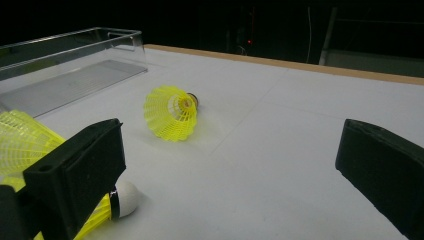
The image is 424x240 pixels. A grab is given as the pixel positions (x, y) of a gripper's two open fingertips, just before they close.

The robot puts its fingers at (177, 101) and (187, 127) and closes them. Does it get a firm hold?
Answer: Yes

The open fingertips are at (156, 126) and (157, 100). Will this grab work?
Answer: Yes

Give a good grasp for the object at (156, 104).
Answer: [[137, 114], [205, 104]]

